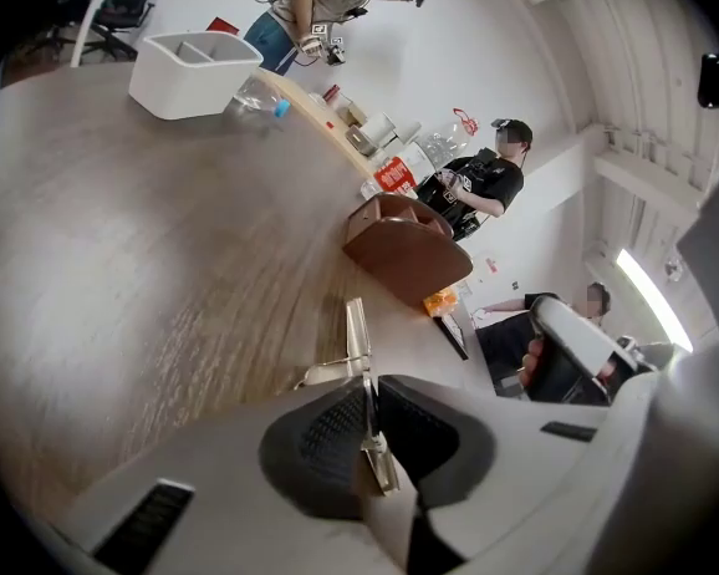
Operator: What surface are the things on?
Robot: A brown wood-grain tabletop
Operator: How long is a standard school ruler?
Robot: About 30 centimetres
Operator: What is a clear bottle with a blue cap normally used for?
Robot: It is normally used for holding water or another drink.
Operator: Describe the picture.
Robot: A gripper holds a shiny metallic object over a wooden table with a white container, a clear bottle and a brown organizer, while people stand in the white room beyond.
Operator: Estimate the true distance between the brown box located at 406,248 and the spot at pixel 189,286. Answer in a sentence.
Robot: It comes to 9.0 inches.
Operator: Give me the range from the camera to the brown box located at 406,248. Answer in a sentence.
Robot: It's roughly 9.5 inches from the lens.
